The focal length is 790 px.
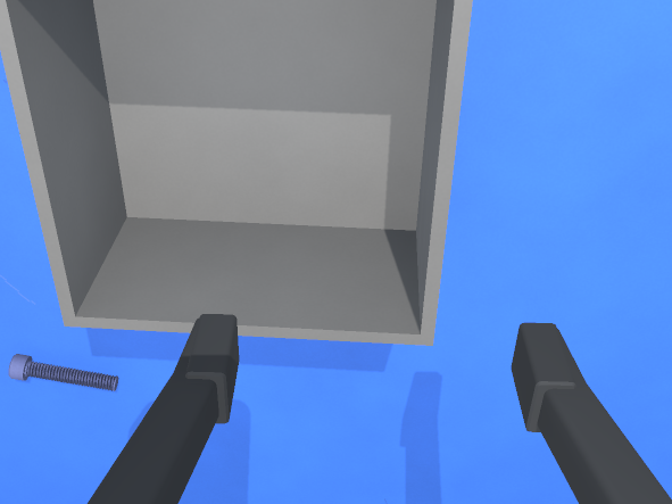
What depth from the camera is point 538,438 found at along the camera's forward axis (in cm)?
30.6

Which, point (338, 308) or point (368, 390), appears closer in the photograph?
point (338, 308)

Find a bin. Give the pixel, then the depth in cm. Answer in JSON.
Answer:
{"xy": [241, 150], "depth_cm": 23.9}

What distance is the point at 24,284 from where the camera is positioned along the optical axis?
0.911ft

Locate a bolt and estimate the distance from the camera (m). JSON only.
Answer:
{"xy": [58, 373], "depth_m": 0.293}

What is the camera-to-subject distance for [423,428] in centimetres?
30.6

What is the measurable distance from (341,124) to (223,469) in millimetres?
165

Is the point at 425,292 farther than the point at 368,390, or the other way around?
the point at 368,390

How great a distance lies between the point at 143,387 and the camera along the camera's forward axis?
0.993ft

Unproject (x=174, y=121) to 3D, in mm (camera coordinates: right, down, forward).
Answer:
(-48, -39, 235)

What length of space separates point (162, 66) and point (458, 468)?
0.194 metres

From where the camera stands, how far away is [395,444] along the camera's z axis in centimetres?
31.2

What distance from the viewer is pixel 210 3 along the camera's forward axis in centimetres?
21.5

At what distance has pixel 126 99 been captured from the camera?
0.761 feet

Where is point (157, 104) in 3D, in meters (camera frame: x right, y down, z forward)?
(-0.052, -0.043, 0.232)

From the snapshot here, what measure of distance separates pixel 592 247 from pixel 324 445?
0.132 m

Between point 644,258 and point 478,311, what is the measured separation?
0.184 feet

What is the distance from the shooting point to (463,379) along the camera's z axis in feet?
0.953
